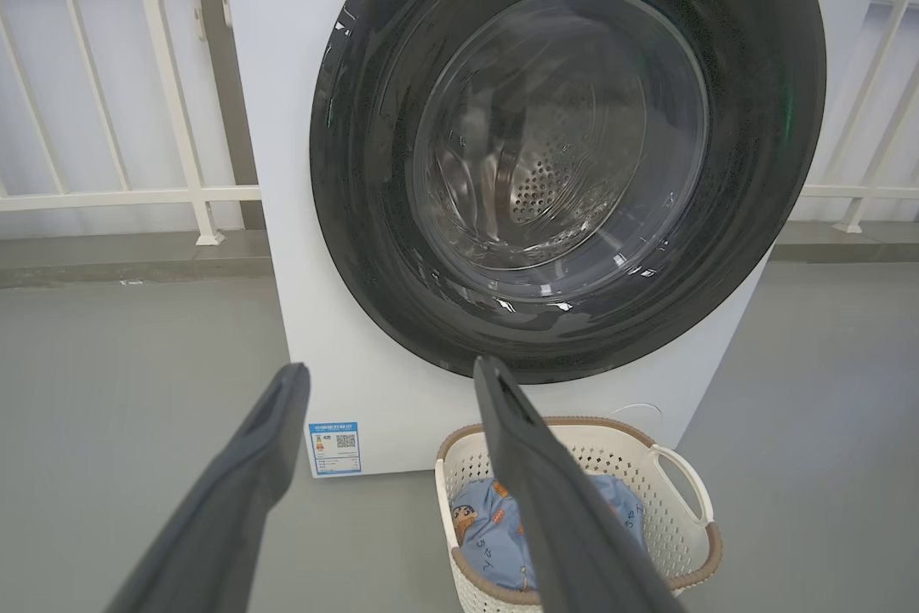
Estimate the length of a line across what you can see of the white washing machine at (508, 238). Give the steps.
Real size ≈ 51.1 cm
Endpoints: (270, 238), (774, 238)
Size in pixels = 774 − 270 = 504 px
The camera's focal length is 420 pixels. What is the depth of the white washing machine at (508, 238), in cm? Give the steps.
Depth = focal length × real size / size in pixels = 420 × 51.1 / 504 = 42.6 cm
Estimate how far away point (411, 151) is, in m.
0.400
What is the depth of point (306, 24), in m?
0.334
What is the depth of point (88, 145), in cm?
111.1
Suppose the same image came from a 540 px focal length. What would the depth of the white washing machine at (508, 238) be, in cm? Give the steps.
Depth = focal length × real size / size in pixels = 540 × 51.1 / 504 = 54.8 cm
